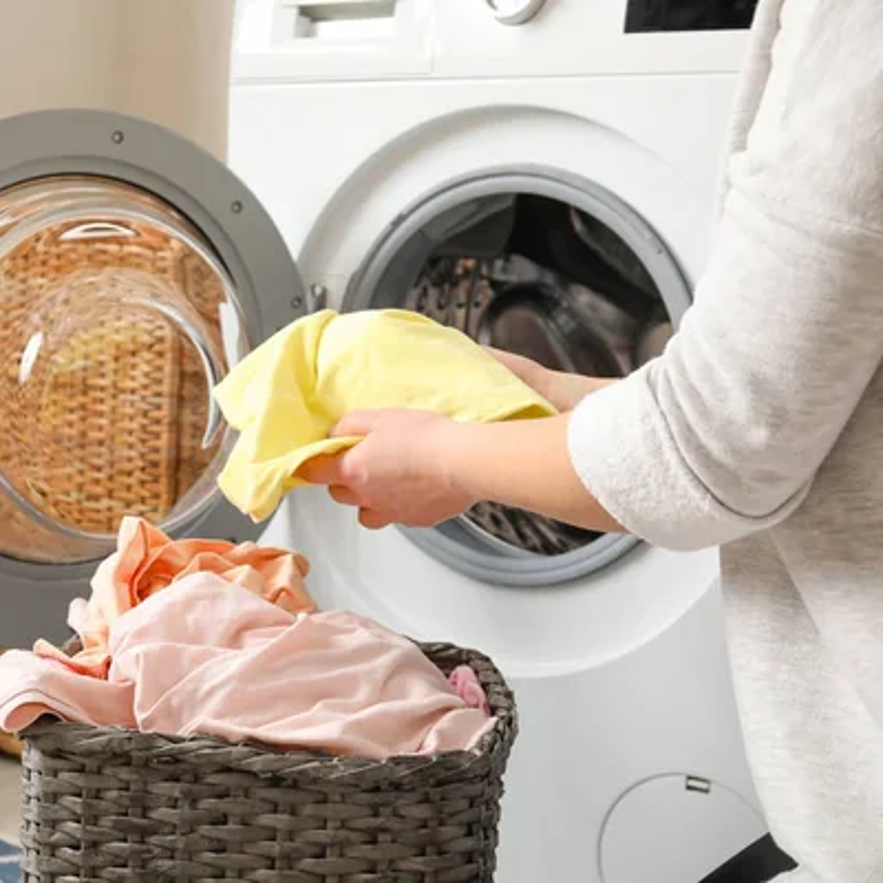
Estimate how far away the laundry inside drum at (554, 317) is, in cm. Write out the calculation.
Endpoints: (536, 193), (536, 555)
True size ≈ 34.7 cm
Apparent size = 555 - 193 = 362 px
Focal length ≈ 1610 px
Depth = focal length × true size / apparent size = 1610 × 34.7 / 362 = 154.3 cm
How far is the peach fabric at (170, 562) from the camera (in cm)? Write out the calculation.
Endpoints: (33, 650), (306, 562)
True size ≈ 23.0 cm
Apparent size = √((306 - 33)² + (650 - 562)²) = 287 px
Depth = focal length × true size / apparent size = 1610 × 23.0 / 287 = 129.0 cm
